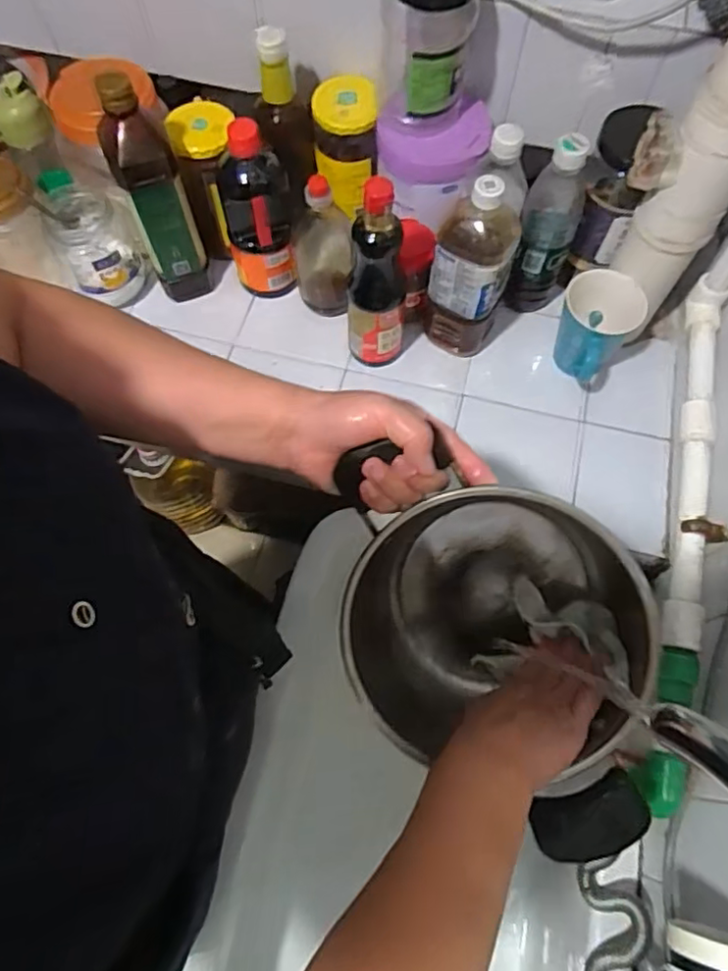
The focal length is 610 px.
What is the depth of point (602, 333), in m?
0.66
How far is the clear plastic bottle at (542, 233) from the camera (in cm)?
70.9
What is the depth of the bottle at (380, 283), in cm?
66.5
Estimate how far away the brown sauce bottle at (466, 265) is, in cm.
68.6
